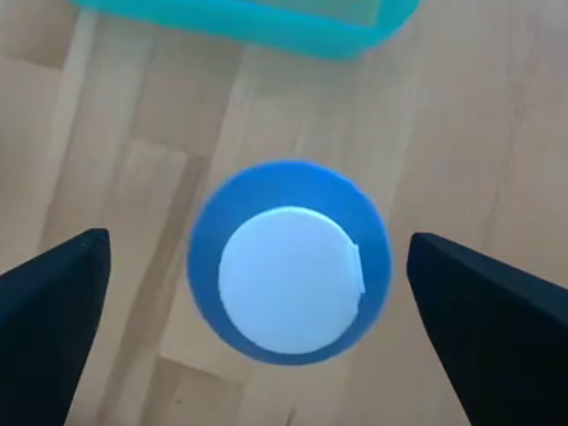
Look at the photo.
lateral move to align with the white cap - right: 0.4 cm
